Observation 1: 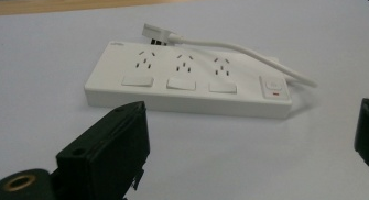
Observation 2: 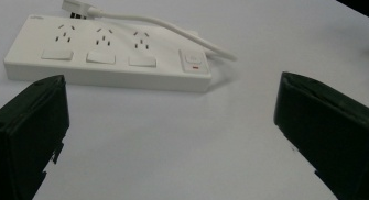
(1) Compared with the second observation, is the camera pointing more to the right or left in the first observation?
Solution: Left
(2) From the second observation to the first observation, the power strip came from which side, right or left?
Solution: Left
